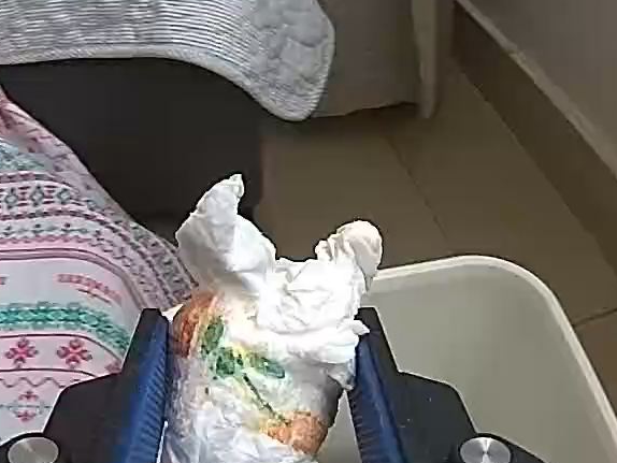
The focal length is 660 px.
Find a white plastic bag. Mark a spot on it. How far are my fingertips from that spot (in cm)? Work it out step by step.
Where the fingertips would meet: at (265, 349), depth ≈ 12.9 cm
White plastic bag: at (268, 330), depth ≈ 10.3 cm
Ahead = object depth - fingertip depth = 10.3 - 12.9 = -2.6 cm
Right of the fingertips ≈ 0.0 cm
Down from the fingertips ≈ -1.0 cm
Distance = √(ahead² + right² + down²) = √((-2.6)² + 0.0² + (-1.0)²) = 2.8 cm
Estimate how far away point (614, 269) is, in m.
0.651
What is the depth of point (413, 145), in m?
0.820
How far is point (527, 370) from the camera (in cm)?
33.1
